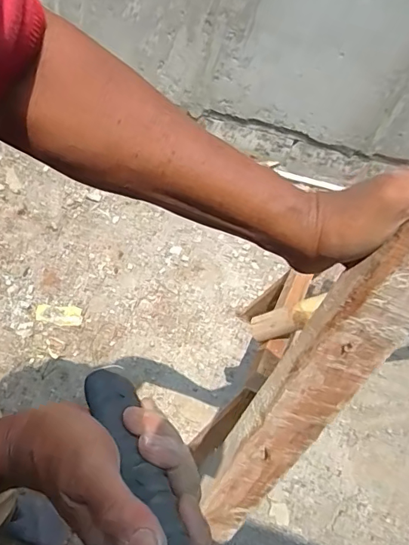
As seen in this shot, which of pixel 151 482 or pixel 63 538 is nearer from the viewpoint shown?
pixel 151 482

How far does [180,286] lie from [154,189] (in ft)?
4.64

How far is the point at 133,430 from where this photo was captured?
26.7cm

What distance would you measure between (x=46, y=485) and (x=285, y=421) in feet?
0.75

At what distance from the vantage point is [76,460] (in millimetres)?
226

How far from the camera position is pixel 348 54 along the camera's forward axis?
77.41 inches

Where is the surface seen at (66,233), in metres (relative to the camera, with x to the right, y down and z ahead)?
(-0.588, -0.152, 1.816)

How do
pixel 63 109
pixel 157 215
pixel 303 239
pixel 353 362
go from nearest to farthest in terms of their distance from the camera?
1. pixel 63 109
2. pixel 303 239
3. pixel 353 362
4. pixel 157 215

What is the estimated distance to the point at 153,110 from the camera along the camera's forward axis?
1.050 ft

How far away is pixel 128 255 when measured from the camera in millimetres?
1800

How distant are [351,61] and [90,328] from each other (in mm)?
1436

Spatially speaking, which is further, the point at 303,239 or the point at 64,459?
the point at 303,239

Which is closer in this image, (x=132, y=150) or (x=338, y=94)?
(x=132, y=150)

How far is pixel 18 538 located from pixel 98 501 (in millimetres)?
1032

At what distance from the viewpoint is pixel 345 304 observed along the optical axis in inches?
13.88

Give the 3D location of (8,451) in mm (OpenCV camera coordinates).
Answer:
(-120, 110, 246)

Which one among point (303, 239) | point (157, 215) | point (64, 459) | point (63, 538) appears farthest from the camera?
point (157, 215)

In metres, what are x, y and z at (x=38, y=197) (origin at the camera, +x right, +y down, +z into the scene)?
(-0.754, -0.320, 1.945)

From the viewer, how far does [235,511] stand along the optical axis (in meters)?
0.46

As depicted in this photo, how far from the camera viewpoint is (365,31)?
1911 mm

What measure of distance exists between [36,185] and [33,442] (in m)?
1.92

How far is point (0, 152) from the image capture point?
6.830 feet

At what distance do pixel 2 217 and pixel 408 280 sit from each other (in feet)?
5.88
